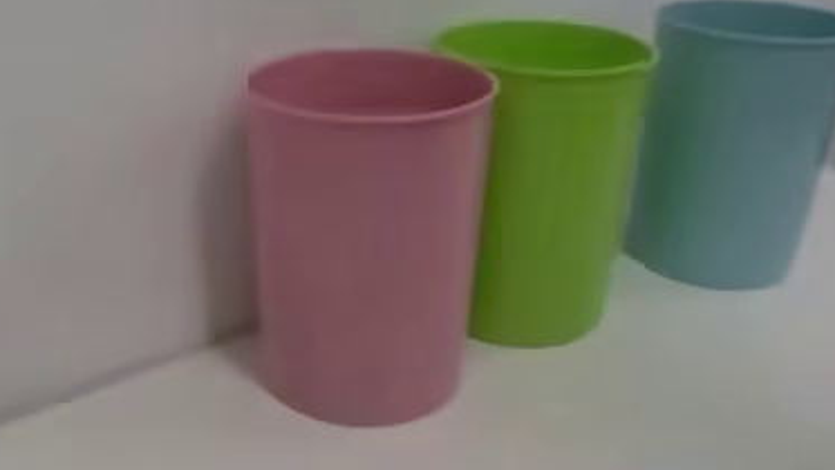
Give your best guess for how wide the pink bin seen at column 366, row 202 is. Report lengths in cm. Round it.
15 centimeters.
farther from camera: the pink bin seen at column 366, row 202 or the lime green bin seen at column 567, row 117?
The lime green bin.
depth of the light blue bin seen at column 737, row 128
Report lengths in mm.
714 millimeters.
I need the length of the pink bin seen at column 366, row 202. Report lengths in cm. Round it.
27 centimeters.
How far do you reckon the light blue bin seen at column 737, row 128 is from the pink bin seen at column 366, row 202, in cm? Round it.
37 centimeters.
